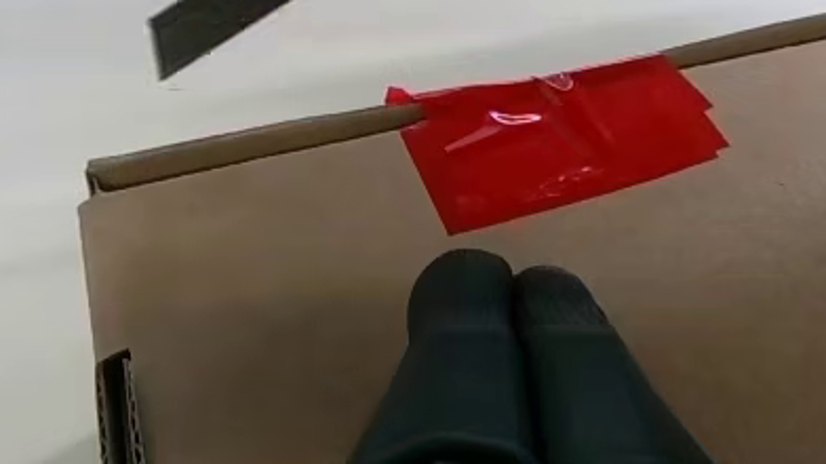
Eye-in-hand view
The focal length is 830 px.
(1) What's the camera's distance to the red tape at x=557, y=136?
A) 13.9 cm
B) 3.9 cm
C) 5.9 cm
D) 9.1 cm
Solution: A) 13.9 cm
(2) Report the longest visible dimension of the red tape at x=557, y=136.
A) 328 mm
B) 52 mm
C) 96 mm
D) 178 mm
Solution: B) 52 mm
